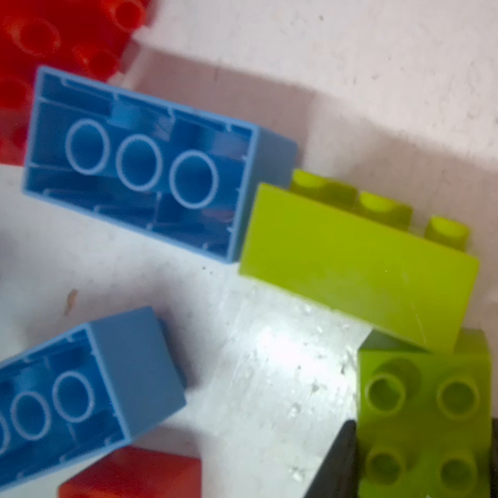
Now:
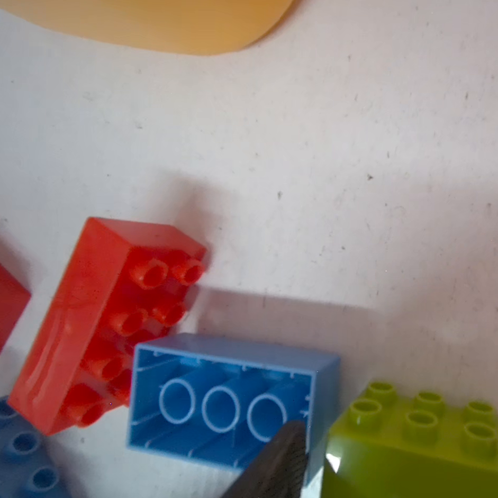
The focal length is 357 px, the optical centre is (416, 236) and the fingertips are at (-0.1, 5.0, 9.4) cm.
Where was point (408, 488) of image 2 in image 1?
[347, 261]
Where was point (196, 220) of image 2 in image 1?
out of view
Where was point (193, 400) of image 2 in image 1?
[106, 147]
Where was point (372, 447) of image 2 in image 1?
[307, 201]
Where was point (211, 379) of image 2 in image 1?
[132, 128]
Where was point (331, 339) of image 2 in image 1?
[291, 128]
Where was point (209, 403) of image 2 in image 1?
[126, 154]
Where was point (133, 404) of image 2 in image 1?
[33, 143]
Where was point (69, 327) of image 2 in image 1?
out of view
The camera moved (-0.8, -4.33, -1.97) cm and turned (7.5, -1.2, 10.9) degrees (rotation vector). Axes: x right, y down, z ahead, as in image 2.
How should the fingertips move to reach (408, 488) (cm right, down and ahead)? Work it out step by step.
Same point in image 1: (347, 261)
Lens distortion: small, but non-square pixels can throw off triangulation
Estimated depth ≈ 9.3 cm
Right of the camera ≈ -0.2 cm
Down from the camera ≈ 6.2 cm
From the fingertips = (right, down, depth) − fingertips = (-0.2, 6.2, 9.3) − (-0.1, 5.0, 9.4) = (-0.1, 1.2, -0.1) cm
Between the fingers? yes
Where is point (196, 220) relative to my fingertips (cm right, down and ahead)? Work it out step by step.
Same point in image 1: out of view, so can't triangulate
Estimated depth ≈ 14.1 cm
Right of the camera = (x − centre x) × depth / focal length = (196 − 416) × 14.1 / 357 = -8.7 cm
Down from the camera = (y − centre y) × depth / focal length = (220 − 236) × 14.1 / 357 = -0.6 cm
From the fingertips = (right, down, depth) − fingertips = (-8.7, -0.6, 14.1) − (-0.1, 5.0, 9.4) = (-8.6, -5.6, 4.7) cm
Between the fingers? no
